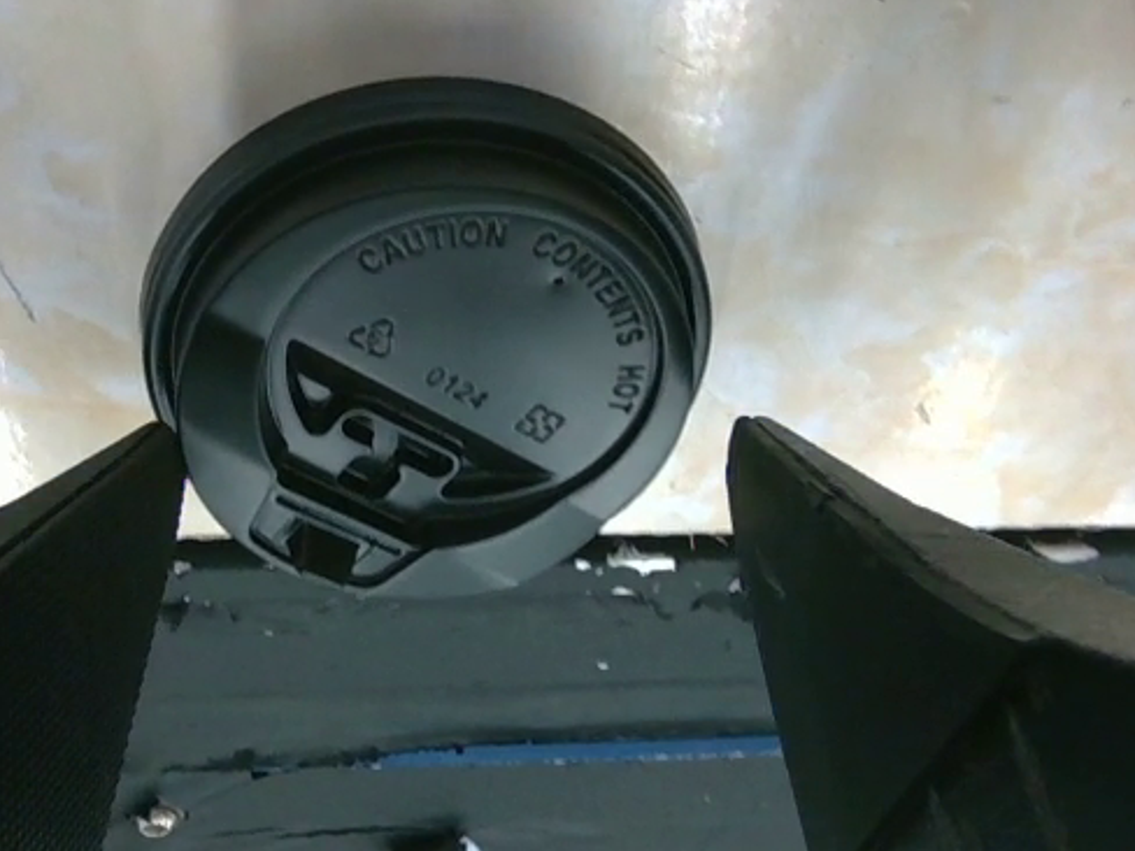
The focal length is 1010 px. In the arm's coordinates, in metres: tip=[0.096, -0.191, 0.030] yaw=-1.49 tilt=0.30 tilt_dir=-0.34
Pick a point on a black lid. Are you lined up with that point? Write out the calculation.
Black lid: pixel (426, 301)
Going straight down, the gripper lands at: (451, 427)
Error right in the picture: about -0.003 m
Error up in the picture: about 0.023 m
Picture right, in the arm's axes = (cos(yaw), sin(yaw)) = (cos(-1.49), sin(-1.49)) = (0.081, -0.997)
Picture up, in the arm's axes = (-sin(yaw), cos(yaw)) = (0.997, 0.081)
Move = error right * picture right + error up * picture up = -0.003 * (0.081, -0.997) + 0.023 * (0.997, 0.081) = (0.023, 0.005) m
Target = tip + move = (0.096, -0.191) + (0.023, 0.005) = (0.119, -0.186) m
Distance to move = sqrt(0.023^2 + 0.005^2) = 0.024 m
Lined up (within 0.02 m)? 0.024 >= 0.02, so no
